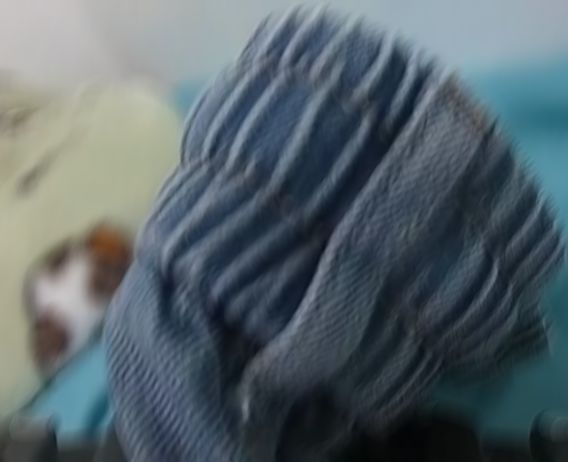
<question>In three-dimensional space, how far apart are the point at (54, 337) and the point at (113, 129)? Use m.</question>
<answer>approx 0.181 meters</answer>
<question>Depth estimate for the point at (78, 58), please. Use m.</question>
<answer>1.151 meters or so.</answer>
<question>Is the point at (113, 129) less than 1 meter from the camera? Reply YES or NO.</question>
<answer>YES</answer>
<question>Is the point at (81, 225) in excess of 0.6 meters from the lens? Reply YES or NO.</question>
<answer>NO</answer>
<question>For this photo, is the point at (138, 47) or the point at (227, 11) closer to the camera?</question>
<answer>Pretty sure it's the point at (227, 11).</answer>
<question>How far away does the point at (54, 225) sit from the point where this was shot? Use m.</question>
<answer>It's about 0.468 meters away.</answer>
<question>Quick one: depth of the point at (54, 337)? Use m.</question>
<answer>Somewhere near 0.428 meters.</answer>
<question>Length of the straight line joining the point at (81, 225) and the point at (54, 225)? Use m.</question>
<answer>approx 0.029 meters</answer>
